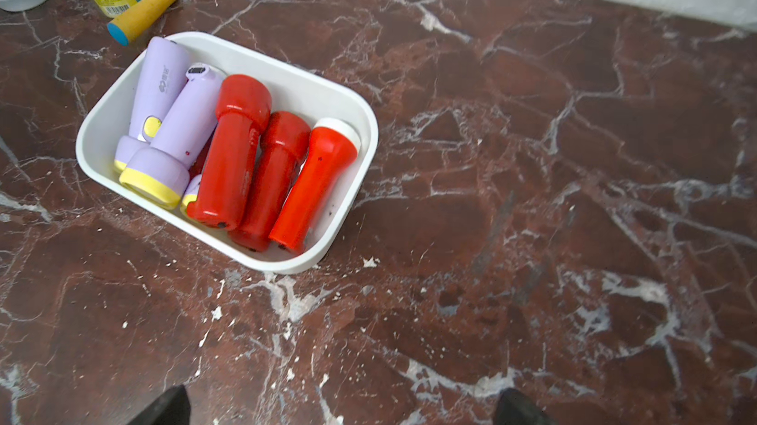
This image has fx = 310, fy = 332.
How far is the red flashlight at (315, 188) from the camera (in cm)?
25.9
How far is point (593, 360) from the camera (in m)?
0.25
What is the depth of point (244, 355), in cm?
26.4
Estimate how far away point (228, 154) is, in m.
0.25
